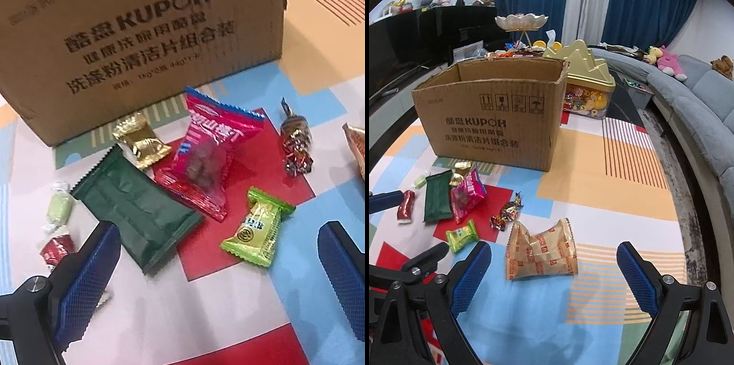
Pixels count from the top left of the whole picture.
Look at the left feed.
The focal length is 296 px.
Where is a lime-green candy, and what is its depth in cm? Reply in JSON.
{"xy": [257, 228], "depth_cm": 16.8}
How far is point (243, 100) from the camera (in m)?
0.242
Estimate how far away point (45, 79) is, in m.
0.184
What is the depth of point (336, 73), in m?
0.247
